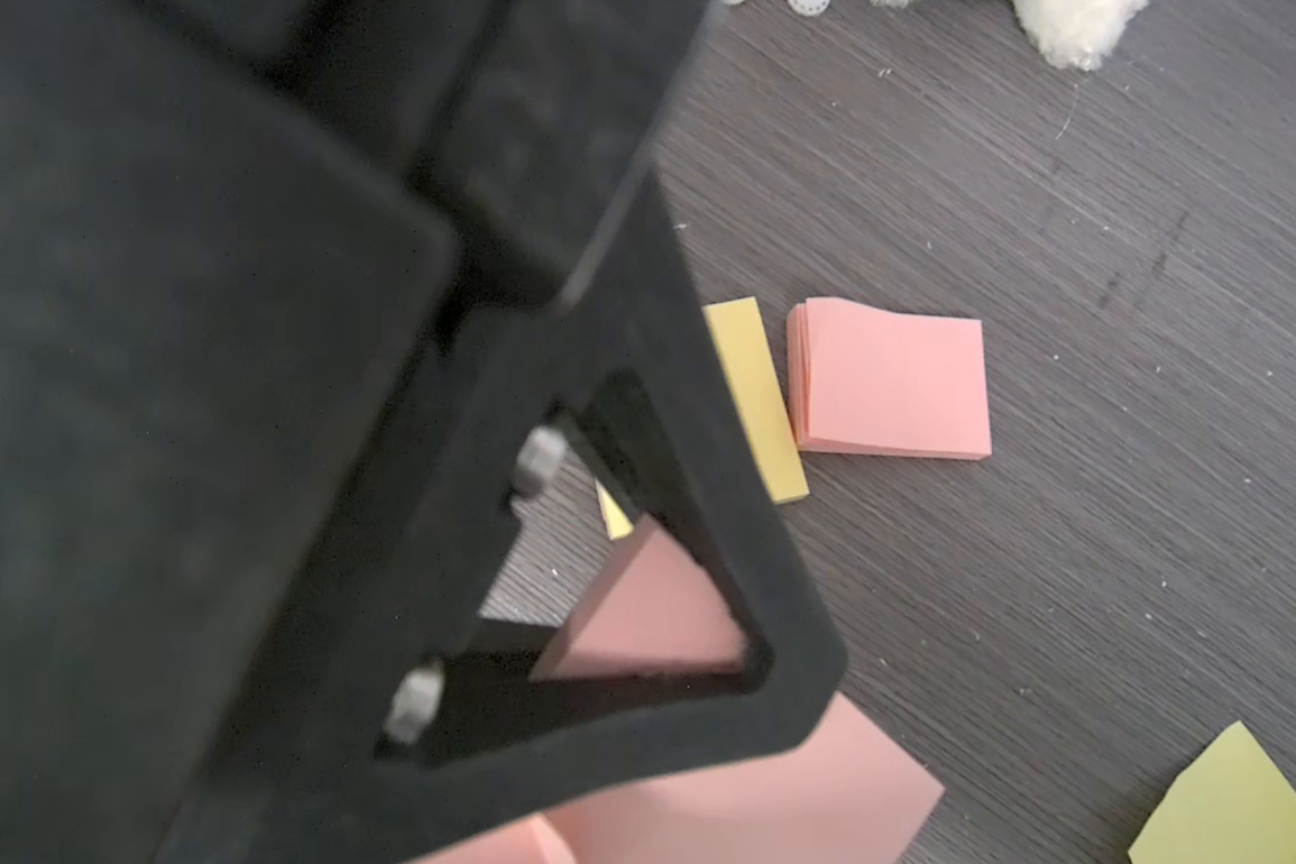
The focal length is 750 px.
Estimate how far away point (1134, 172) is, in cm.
32.5
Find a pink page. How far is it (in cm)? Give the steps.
Pixel: (883, 371)
Edges: (885, 453), (893, 312)
Span in pixels = √((893 - 885)² + (453 - 312)²) = 141 px
Real span ≈ 5.1 cm
Depth = focal length × real span / span in pixels = 750 × 5.1 / 141 = 27.1 cm
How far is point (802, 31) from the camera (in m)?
0.323
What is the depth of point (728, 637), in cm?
9.4
